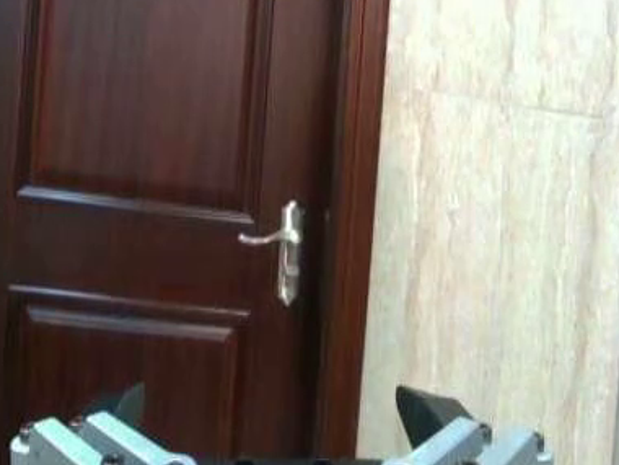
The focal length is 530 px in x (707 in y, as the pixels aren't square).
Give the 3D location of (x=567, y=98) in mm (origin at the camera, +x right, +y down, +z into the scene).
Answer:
(460, -181, 997)

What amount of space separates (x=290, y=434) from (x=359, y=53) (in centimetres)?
53.8

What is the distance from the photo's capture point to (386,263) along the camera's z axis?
93.5 centimetres

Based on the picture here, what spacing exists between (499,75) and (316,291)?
1.410 feet

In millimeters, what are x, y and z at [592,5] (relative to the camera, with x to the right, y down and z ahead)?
(506, -307, 1005)

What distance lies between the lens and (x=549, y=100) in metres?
0.991

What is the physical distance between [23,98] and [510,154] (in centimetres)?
87.4

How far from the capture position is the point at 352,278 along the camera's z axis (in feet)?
2.948

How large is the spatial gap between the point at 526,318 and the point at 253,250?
1.635ft

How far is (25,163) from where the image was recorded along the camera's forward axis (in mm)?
893

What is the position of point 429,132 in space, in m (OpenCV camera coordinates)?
(0.208, -0.131, 0.946)

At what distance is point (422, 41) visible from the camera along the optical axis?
0.941m

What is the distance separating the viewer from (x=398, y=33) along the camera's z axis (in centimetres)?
93.2

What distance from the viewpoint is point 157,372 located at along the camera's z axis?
0.952m

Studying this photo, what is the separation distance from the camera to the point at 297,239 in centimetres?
98.6

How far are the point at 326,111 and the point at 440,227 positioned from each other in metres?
0.255

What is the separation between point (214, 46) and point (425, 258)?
18.82 inches

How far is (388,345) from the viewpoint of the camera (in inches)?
36.97
